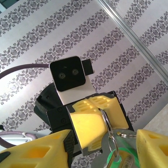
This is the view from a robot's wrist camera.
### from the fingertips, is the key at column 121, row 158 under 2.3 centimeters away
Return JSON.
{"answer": false}

